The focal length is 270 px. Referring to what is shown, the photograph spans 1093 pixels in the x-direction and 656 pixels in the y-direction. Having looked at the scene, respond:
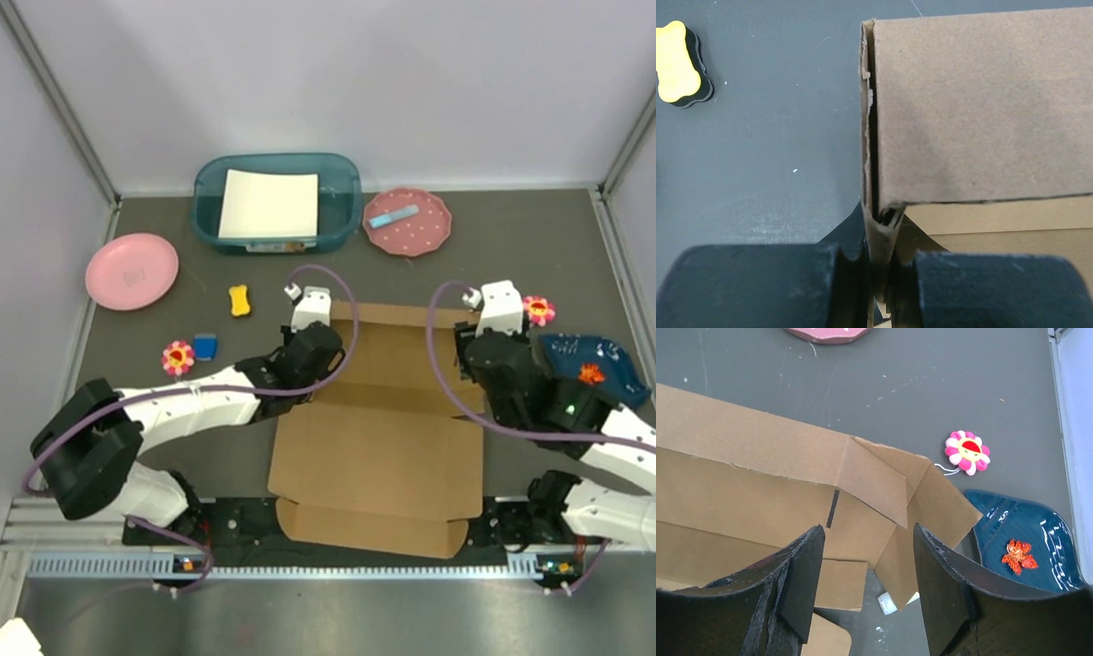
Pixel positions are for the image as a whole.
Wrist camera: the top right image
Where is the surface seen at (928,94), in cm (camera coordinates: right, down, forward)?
(1.2, -1.7, 6.3)

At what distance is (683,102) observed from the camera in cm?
23.3

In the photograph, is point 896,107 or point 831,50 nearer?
point 896,107

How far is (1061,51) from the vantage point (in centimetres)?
6.9

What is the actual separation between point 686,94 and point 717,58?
0.047 metres

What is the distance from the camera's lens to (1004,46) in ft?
0.228

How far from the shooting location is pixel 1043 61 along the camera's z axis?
0.221 ft

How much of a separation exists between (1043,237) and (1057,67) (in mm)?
197

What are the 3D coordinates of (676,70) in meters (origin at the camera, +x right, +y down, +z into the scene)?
(-0.173, -0.081, 0.227)

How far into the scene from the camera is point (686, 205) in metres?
0.232

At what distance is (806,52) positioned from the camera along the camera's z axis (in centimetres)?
24.5

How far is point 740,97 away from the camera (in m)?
0.242

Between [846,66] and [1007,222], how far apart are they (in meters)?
0.187

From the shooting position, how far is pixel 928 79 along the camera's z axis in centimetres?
6.5

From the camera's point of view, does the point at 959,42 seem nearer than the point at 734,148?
Yes

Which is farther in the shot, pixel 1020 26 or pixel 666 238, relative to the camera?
pixel 666 238

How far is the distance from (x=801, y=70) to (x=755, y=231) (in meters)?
0.148

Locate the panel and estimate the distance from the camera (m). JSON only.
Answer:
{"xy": [977, 103], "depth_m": 0.061}
